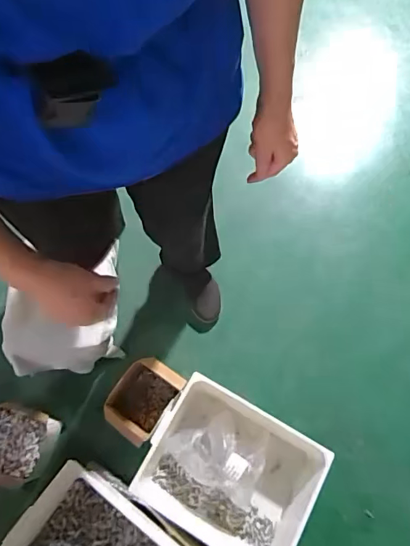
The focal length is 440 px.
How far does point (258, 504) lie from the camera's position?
3.510 ft

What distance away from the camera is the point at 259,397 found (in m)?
1.154

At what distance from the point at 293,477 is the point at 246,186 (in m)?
0.777

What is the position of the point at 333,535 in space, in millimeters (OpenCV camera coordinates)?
(299, 606, 1066)

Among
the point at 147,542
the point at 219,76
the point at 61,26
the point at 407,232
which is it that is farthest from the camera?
the point at 407,232

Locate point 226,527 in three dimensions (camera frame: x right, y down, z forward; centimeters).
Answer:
(5.1, 58.1, 105.5)

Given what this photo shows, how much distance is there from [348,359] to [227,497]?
0.472 m

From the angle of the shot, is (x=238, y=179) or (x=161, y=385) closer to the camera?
(x=161, y=385)

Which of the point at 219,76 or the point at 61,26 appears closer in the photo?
the point at 61,26

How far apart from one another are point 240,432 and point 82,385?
0.422m

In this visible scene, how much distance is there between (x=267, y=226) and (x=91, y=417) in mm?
705

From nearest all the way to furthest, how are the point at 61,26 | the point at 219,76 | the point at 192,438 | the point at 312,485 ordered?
the point at 61,26
the point at 219,76
the point at 312,485
the point at 192,438

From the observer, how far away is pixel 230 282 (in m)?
1.233

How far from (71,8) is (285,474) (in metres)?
1.086

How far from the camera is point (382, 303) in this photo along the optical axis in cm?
126.3

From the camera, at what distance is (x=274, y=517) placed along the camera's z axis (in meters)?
1.054

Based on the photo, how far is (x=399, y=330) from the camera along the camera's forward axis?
4.070 ft

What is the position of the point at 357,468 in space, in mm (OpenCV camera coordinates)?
(382, 483, 1130)

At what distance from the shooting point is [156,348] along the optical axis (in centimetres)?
117.9

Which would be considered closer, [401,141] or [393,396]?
[393,396]

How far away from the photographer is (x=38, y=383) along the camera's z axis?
1133mm

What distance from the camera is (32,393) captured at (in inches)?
43.87

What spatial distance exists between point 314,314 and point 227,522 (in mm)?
557
